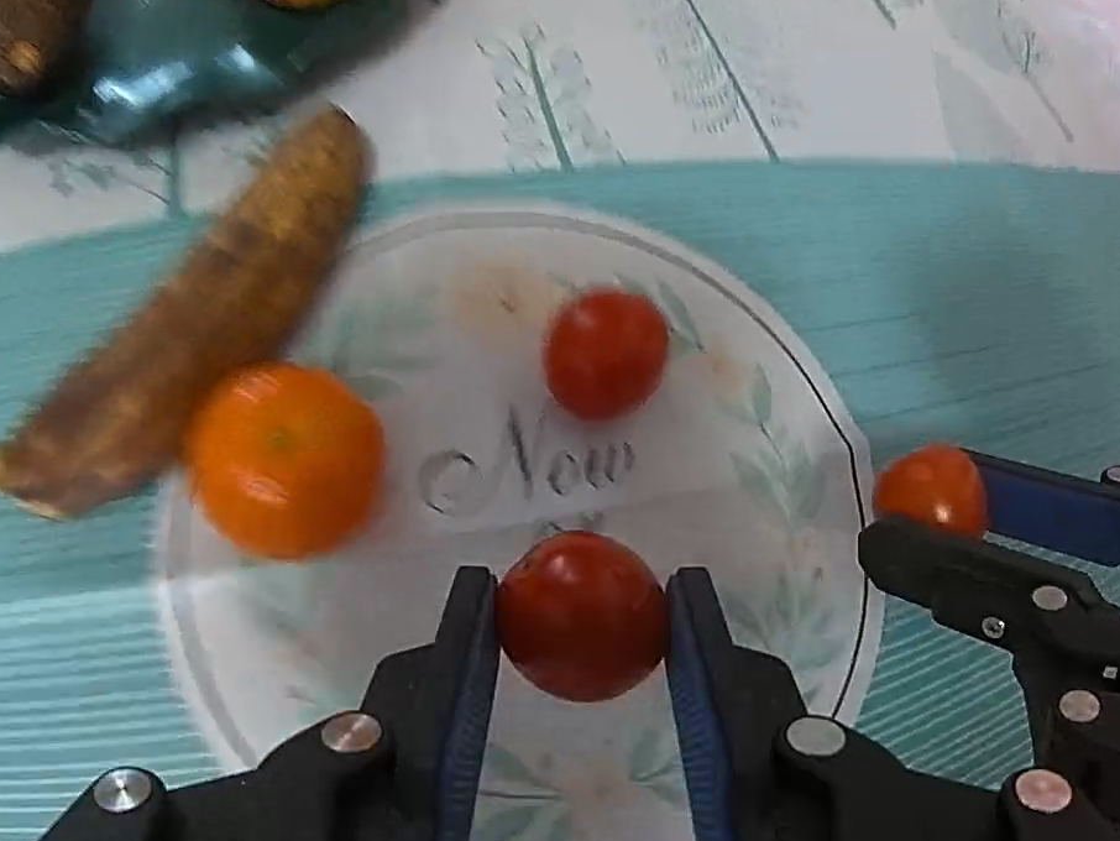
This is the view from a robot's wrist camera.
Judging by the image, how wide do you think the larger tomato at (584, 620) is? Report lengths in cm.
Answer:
2.5
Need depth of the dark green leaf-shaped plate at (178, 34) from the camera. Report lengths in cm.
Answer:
22.8
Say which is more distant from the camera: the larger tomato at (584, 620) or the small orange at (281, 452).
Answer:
small orange
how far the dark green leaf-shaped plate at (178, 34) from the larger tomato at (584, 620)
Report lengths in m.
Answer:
0.250
